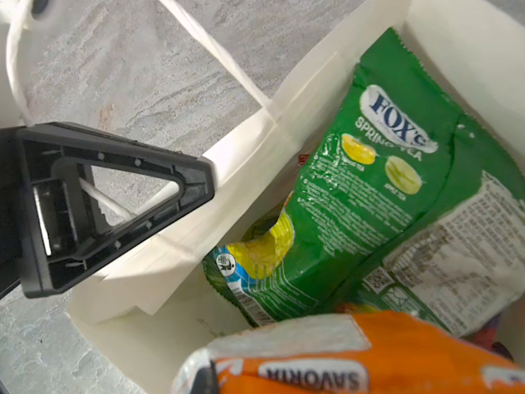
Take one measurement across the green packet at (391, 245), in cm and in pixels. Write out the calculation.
True span ≈ 10.8 cm
Edge pixels: (307, 161), (475, 330)
Apparent span = √((475 - 307)² + (330 - 161)²) = 238 px
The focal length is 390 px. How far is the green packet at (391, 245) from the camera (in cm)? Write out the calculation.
Distance = focal length × true span / apparent span = 390 × 10.8 / 238 = 17.7 cm
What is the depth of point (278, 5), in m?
0.46
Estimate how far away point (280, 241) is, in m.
0.20
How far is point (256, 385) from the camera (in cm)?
7.1
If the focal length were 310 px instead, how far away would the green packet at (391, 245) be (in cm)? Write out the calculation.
Distance = focal length × true span / apparent span = 310 × 10.8 / 238 = 14.1 cm
